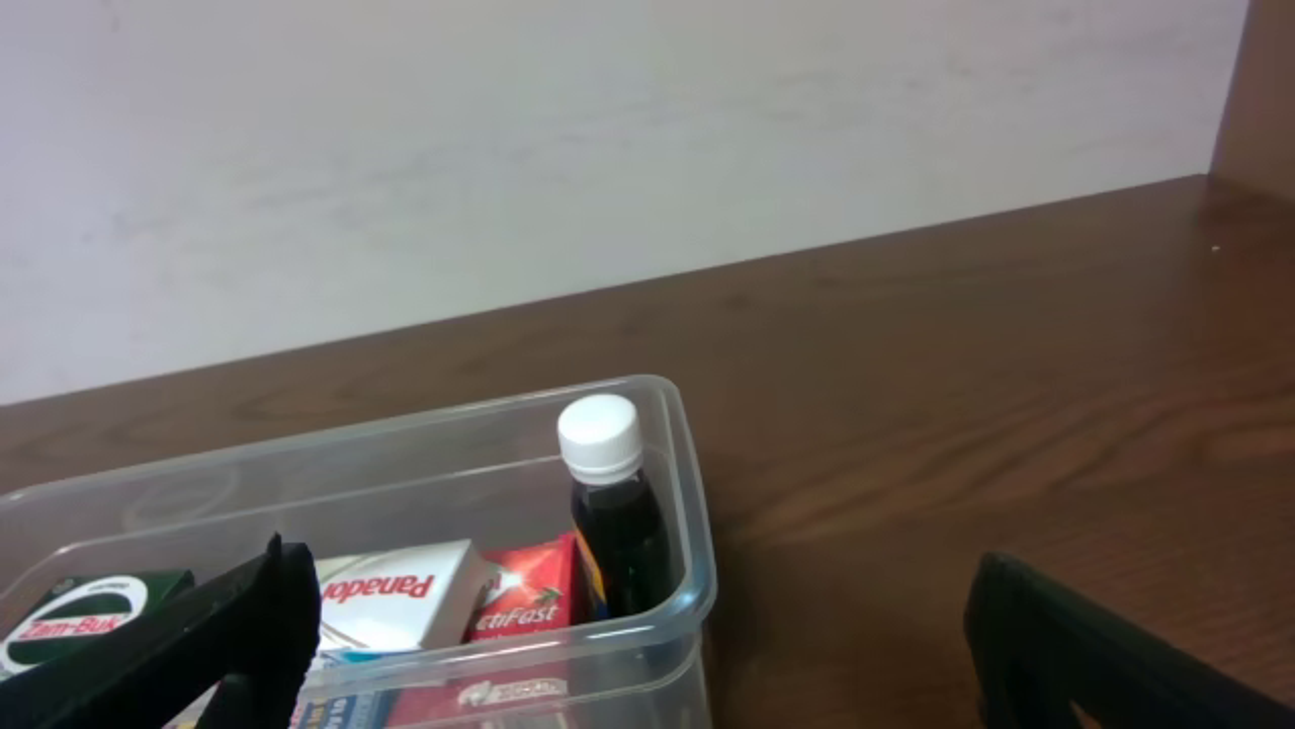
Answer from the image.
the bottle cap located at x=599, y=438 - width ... 3 centimeters
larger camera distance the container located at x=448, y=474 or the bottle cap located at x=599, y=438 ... The container
